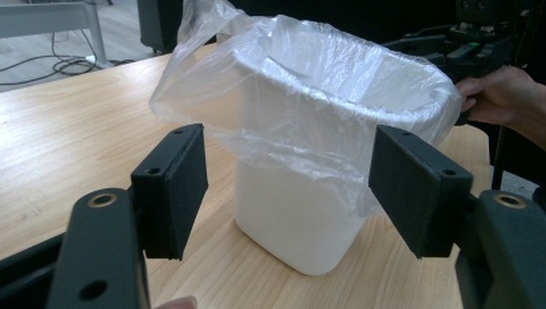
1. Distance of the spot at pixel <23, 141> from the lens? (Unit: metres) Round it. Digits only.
0.31
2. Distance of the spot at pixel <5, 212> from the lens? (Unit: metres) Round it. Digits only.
0.24
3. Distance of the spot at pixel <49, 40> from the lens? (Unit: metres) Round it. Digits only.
2.00
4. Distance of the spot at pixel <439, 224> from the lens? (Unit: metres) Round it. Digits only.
0.08
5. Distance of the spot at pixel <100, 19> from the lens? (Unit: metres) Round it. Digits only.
2.57
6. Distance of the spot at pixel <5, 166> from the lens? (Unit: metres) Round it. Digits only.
0.28
